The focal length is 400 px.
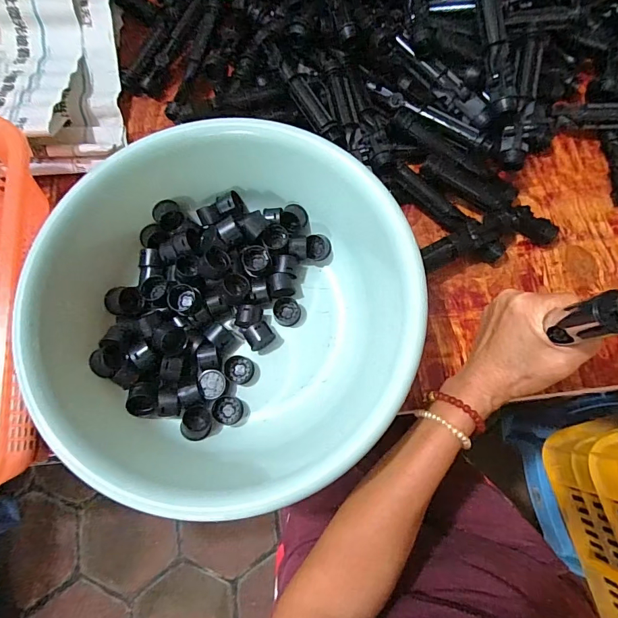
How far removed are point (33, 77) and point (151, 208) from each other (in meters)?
0.22

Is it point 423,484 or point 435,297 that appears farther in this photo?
point 435,297

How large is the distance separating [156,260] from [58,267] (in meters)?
0.08

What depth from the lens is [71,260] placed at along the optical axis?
0.34 meters

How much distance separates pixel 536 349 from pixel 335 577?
216 mm

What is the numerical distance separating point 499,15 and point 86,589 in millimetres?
1260

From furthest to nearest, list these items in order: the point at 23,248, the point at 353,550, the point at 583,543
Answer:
the point at 583,543, the point at 23,248, the point at 353,550

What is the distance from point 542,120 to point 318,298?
12.27 inches

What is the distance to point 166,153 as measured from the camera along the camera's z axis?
34.4 centimetres

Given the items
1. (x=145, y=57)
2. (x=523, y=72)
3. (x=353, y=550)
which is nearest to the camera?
(x=353, y=550)

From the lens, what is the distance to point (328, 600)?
0.28 metres

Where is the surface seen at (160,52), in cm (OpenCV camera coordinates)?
(-17.2, -29.7, 46.4)

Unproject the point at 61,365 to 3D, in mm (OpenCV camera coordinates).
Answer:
(-195, 44, 320)

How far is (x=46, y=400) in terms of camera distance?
0.975ft

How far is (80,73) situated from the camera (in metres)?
0.45

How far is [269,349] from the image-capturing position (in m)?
0.38

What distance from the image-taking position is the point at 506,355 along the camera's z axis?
307mm

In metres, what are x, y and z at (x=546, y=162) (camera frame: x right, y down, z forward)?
(0.255, -0.157, 0.430)

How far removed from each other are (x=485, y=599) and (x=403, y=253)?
0.29m

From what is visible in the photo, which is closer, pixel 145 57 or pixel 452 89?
pixel 452 89

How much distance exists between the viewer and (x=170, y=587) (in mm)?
931

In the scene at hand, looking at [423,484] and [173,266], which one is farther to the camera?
[173,266]

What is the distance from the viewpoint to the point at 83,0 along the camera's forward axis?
449 millimetres
